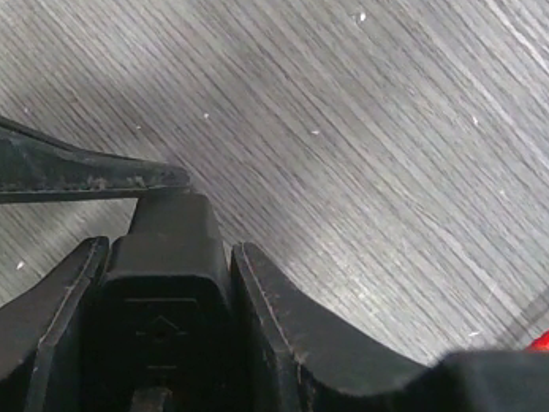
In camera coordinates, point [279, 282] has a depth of 0.115 m.
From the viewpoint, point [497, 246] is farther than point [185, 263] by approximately 0.093 m.
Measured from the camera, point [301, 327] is 0.094 m away.
